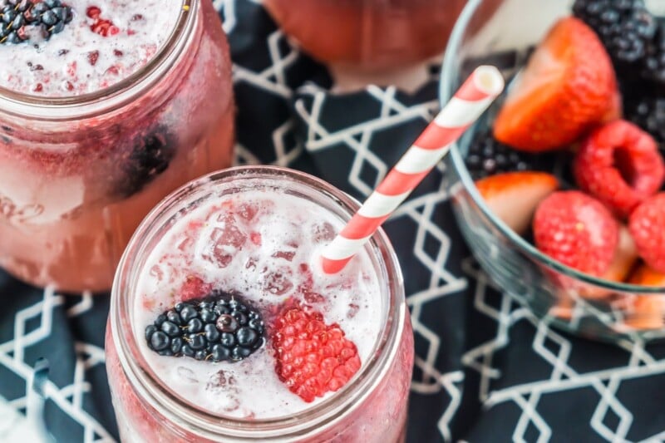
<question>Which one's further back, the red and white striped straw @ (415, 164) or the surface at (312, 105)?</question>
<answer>surface at (312, 105)</answer>
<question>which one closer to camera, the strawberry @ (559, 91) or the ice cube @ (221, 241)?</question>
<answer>ice cube</answer>
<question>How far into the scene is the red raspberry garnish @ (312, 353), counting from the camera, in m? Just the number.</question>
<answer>0.342</answer>
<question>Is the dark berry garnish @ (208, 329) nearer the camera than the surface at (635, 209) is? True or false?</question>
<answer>True</answer>
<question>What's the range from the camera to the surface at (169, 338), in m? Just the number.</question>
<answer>0.343</answer>
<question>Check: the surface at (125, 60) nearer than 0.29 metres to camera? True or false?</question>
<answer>False</answer>
